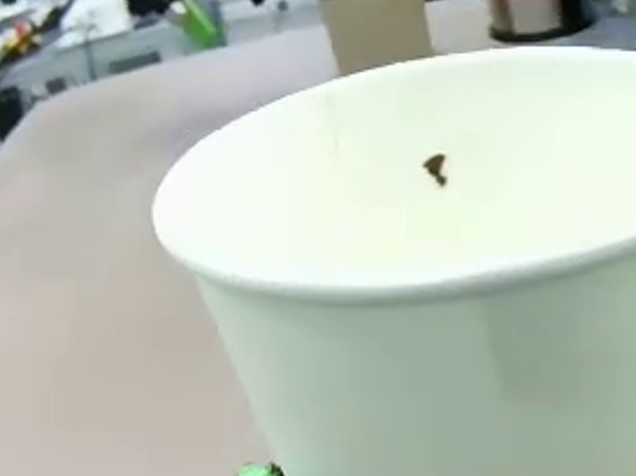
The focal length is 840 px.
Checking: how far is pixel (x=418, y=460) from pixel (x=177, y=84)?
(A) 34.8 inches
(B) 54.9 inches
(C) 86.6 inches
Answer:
A
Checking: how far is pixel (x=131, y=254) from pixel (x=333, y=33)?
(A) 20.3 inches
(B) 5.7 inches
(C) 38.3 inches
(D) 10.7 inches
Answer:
D
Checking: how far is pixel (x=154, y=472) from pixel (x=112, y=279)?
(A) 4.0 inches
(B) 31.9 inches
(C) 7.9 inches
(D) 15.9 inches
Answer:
C
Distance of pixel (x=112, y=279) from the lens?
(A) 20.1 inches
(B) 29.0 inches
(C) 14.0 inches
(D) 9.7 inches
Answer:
A
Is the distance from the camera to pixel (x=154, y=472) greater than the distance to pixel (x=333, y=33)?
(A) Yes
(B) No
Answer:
B
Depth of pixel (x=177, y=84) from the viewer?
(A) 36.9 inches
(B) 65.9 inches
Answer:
A
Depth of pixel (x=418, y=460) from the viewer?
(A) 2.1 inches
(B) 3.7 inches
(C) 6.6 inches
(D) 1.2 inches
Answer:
B
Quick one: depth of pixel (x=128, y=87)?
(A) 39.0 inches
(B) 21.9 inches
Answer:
A
